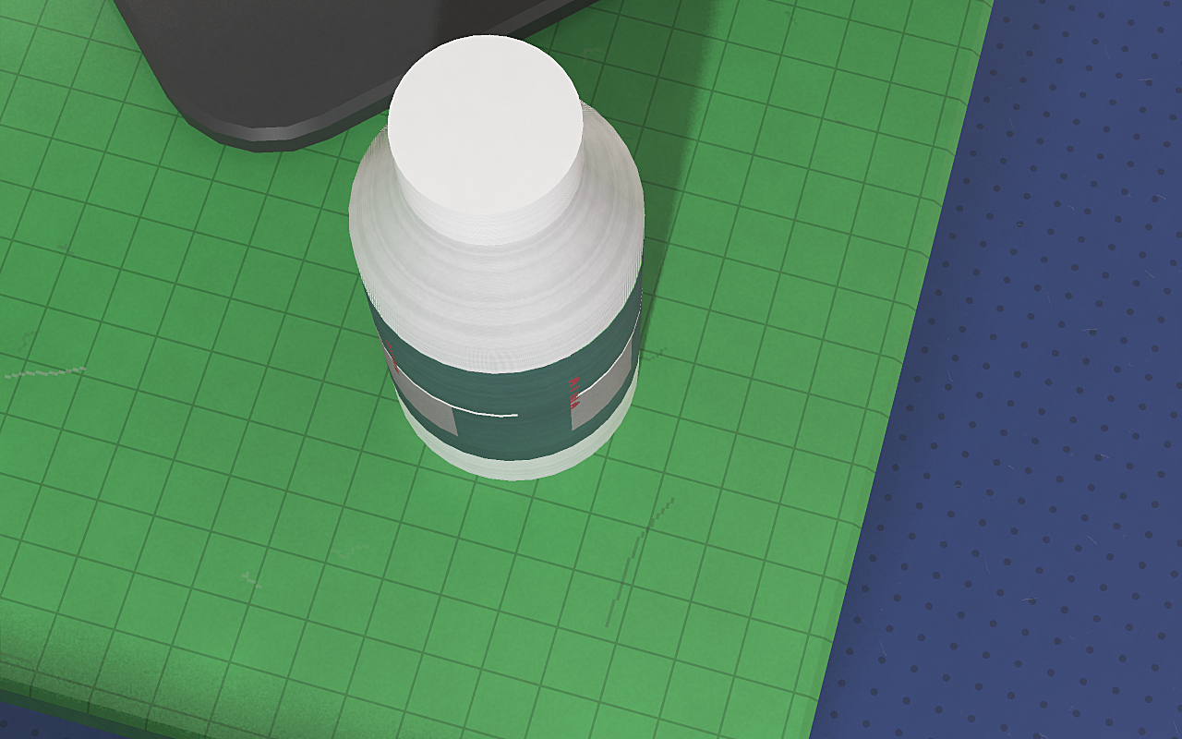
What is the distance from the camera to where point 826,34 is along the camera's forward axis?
0.48 m

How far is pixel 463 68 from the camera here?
1.136 feet

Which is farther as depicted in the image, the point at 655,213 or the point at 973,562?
the point at 973,562

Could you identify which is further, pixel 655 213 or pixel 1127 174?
pixel 1127 174

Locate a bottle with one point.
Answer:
[502,260]

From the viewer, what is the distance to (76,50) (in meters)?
0.48

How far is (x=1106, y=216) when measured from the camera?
48.00 inches

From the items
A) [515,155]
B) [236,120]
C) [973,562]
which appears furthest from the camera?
[973,562]

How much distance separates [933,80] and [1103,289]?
2.496 ft

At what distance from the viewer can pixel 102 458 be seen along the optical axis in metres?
0.45

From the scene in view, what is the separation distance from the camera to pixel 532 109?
344 mm

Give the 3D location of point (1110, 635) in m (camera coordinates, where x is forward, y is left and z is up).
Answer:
(1.148, -0.266, -0.136)

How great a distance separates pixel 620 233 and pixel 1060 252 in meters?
0.88

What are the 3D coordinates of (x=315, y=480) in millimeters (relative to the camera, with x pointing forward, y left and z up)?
(448, 55, -22)

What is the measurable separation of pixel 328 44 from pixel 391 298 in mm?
113

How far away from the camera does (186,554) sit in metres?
0.44

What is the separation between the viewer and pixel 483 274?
0.36m

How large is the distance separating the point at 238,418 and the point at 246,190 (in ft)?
0.16
